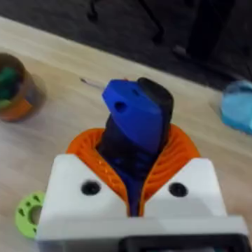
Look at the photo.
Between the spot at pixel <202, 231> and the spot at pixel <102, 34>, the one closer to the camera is the spot at pixel <202, 231>.
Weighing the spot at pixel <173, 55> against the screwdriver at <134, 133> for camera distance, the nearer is the screwdriver at <134, 133>.
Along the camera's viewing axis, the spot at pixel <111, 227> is 10.5 centimetres out.
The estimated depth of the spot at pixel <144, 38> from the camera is 187.9 centimetres.
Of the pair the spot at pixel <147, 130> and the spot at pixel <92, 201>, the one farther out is the spot at pixel <147, 130>.
